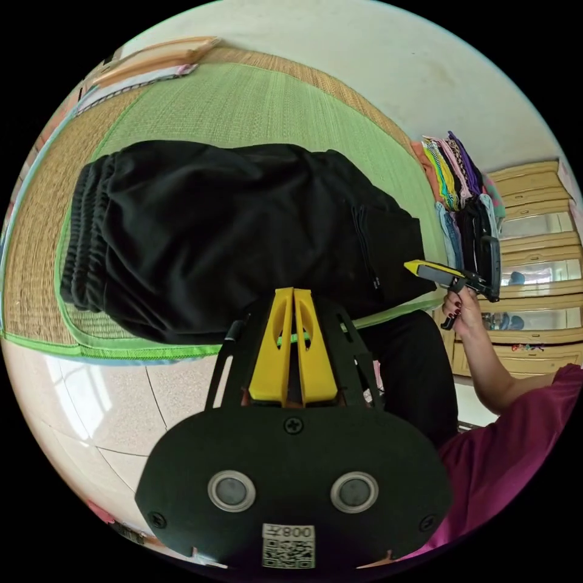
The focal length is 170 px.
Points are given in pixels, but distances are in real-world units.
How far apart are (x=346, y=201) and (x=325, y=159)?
14.0 cm

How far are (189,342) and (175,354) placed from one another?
35 mm

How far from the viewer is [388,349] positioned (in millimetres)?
550

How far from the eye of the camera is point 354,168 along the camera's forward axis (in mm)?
441

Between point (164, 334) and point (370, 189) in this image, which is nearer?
point (164, 334)

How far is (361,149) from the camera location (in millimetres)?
518

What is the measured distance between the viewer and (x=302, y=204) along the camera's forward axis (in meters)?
0.33

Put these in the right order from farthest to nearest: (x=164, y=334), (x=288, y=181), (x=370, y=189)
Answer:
(x=370, y=189) → (x=288, y=181) → (x=164, y=334)

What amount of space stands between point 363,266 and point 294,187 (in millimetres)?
251

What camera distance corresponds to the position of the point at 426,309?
631 mm

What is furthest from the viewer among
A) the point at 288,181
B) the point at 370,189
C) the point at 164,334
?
the point at 370,189

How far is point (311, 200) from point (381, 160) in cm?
60.1

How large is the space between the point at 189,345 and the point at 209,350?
0.118 ft

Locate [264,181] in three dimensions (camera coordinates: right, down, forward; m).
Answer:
(-0.057, -0.223, 0.282)

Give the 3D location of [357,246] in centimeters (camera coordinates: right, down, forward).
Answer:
(16.2, -13.0, 40.9)

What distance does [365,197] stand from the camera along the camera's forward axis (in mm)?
444

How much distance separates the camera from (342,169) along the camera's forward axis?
40.2cm

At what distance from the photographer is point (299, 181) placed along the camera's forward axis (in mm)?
324

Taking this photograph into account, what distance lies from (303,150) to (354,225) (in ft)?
0.79

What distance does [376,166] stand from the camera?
1.814 feet

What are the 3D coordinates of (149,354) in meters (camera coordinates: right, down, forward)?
(-0.235, 0.093, 0.210)

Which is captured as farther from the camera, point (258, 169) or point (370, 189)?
point (370, 189)
